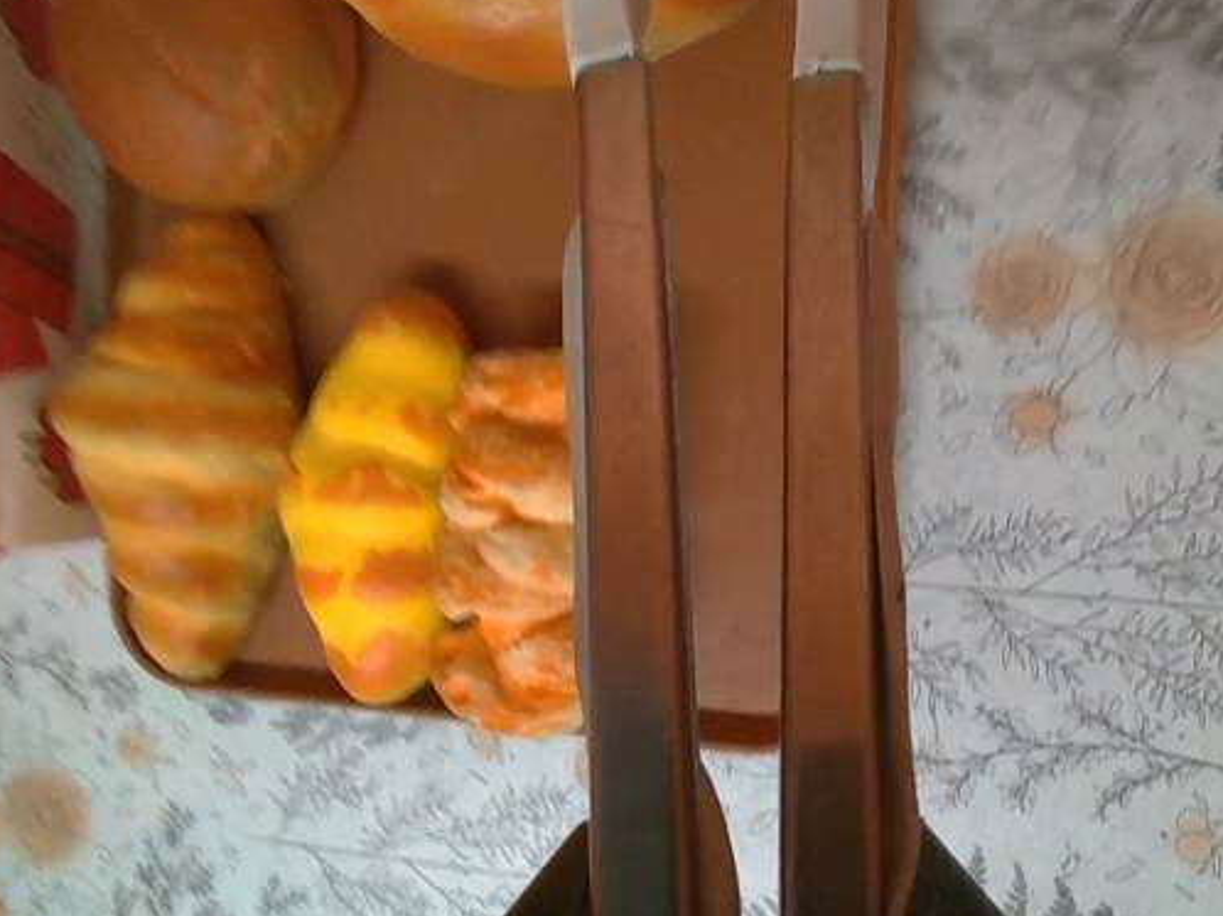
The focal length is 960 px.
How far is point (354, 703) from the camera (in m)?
0.321
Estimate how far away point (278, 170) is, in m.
0.300
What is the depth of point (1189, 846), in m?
0.278
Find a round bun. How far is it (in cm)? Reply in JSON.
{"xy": [209, 65], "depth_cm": 27.5}
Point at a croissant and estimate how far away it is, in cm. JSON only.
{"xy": [175, 411], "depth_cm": 28.8}
